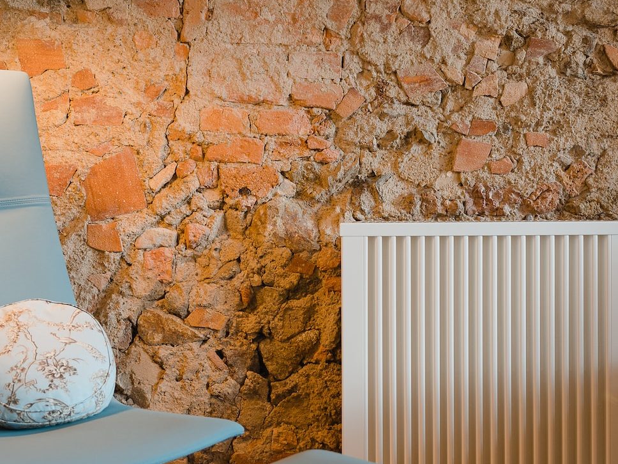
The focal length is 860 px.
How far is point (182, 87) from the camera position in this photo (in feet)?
6.61

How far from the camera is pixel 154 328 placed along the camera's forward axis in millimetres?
2010

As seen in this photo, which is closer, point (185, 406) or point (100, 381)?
point (100, 381)

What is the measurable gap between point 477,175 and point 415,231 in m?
0.28

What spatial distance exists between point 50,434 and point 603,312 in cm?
120

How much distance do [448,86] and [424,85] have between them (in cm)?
6

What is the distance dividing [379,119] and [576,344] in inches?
26.3

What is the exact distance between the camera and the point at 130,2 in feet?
6.58

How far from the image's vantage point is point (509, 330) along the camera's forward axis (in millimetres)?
1868

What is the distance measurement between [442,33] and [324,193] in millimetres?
460

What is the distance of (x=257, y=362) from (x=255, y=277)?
0.20 meters

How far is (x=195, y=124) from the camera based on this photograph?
79.4 inches

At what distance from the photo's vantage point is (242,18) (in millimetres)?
2014

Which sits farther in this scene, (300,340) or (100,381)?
(300,340)

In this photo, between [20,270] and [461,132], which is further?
[461,132]

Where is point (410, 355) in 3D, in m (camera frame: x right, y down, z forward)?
(0.22, 0.27, 1.87)

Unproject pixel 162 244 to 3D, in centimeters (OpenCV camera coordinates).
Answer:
(-35, 3, 201)

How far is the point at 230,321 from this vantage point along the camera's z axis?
6.62 feet

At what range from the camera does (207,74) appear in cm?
202

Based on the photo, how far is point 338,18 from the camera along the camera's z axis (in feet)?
6.63

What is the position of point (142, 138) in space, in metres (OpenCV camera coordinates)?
(-0.39, -0.22, 2.01)
